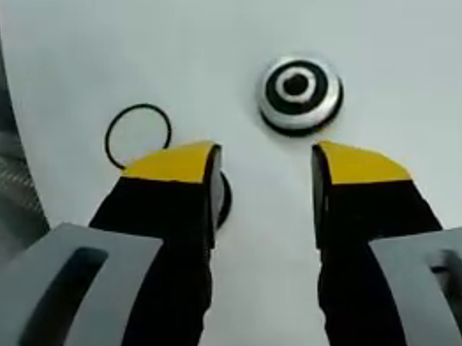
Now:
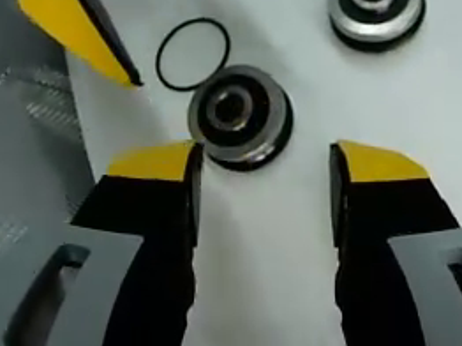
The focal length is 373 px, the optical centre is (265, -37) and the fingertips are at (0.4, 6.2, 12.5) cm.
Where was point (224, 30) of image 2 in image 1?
[166, 117]
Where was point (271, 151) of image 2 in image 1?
[217, 223]
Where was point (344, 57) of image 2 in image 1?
[274, 141]
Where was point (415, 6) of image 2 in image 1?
[334, 95]
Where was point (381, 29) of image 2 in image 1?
[305, 117]
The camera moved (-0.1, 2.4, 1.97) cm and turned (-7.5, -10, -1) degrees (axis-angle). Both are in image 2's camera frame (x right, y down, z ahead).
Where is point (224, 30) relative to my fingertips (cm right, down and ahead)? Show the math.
Match in image 1: (166, 117)
Lens distortion: too large to triangulate
Depth: about 18.8 cm
Right of the camera = (x - centre x) * depth / focal length = (224 - 265) * 18.8 / 373 = -2.1 cm
Down from the camera = (y - centre y) * depth / focal length = (30 - (-37)) * 18.8 / 373 = 3.4 cm
From the fingertips = (right, down, depth) - fingertips = (-2.1, 3.4, 18.8) - (0.4, 6.2, 12.5) = (-2.5, -2.8, 6.3) cm
Is that point where the fingertips would close? no
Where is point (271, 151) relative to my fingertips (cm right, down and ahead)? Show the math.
Match in image 1: (217, 223)
Lens distortion: too large to triangulate
Depth: about 12.9 cm
Right of the camera: about 0.2 cm
Down from the camera: about 7.1 cm
From the fingertips = (right, down, depth) - fingertips = (0.2, 7.1, 12.9) - (0.4, 6.2, 12.5) = (-0.2, 0.9, 0.4) cm
Is that point where the fingertips would close? yes
